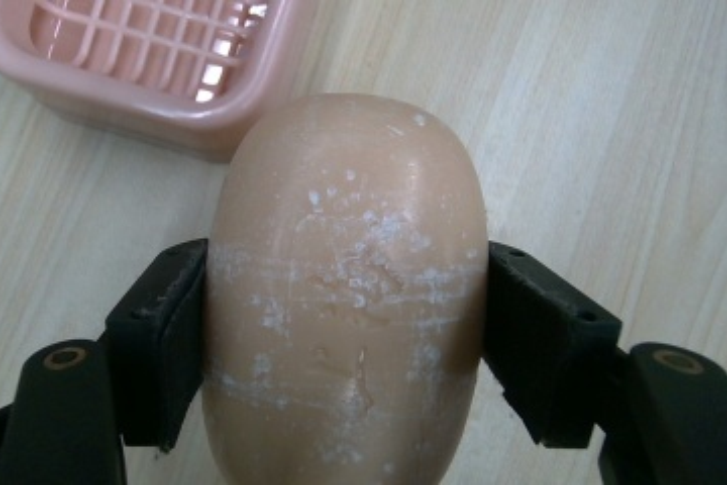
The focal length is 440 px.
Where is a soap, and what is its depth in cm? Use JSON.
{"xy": [346, 265], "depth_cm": 7.2}
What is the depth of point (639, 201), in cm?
14.6
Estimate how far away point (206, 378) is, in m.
0.083
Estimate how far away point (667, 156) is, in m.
0.147
